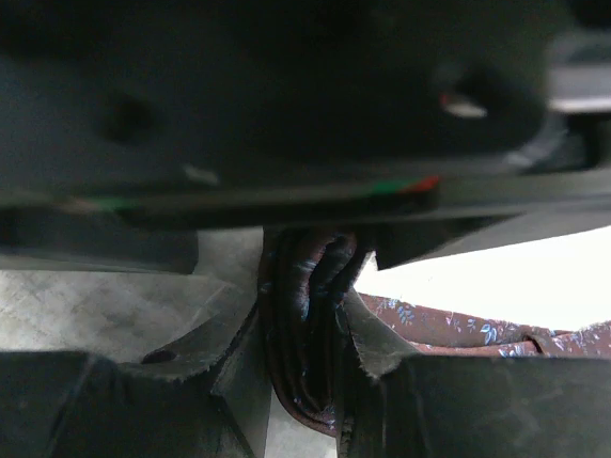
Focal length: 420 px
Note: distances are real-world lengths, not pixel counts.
<question>What's the as-the-crow-flies distance from the spot at pixel [320, 391] to the spot at pixel [316, 336]?</question>
<answer>0.020 meters</answer>
<question>What's the as-the-crow-flies distance from the spot at pixel [301, 324] to the spot at pixel [609, 421]?</question>
<answer>0.082 meters</answer>
<question>What's the as-the-crow-flies distance from the spot at pixel [311, 304] to the spot at pixel [264, 296]?</question>
<answer>0.013 meters</answer>
<question>Along the viewing direction, how far away is the spot at pixel [264, 296]?</question>
<answer>0.111 meters</answer>
<question>Relative to the camera, is the spot at pixel [311, 304] nearer than the spot at pixel [220, 270]? True or false?</question>
<answer>true</answer>
